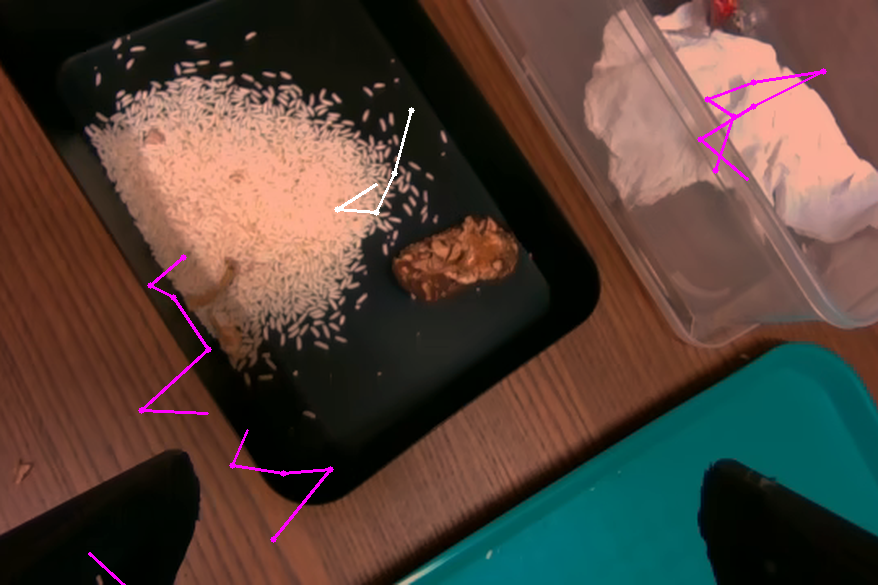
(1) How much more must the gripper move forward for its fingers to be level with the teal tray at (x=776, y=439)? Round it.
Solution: 17 cm.
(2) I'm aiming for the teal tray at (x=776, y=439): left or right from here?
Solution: Right.
